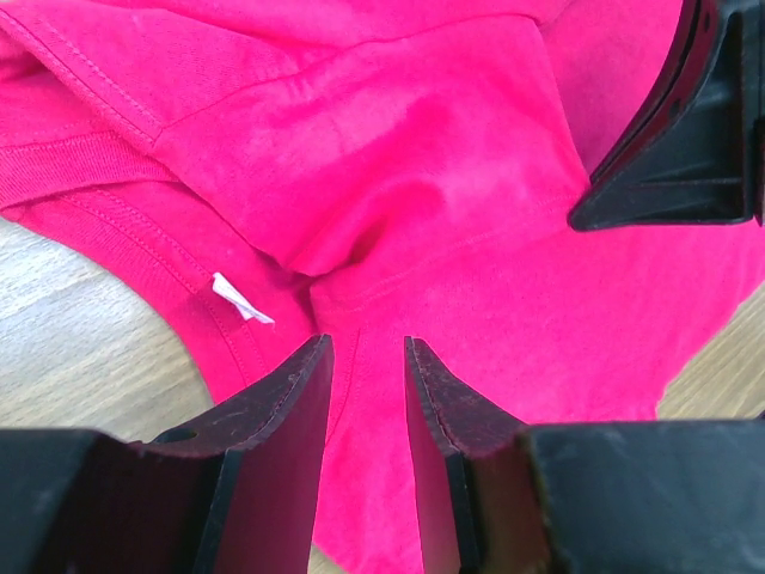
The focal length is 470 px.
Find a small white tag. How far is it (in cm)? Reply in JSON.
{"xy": [221, 286], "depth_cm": 19.9}
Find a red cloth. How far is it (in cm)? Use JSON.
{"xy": [367, 160], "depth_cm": 23.0}
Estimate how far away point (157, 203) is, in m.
0.19
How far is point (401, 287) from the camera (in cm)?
23.8
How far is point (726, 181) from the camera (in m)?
0.21
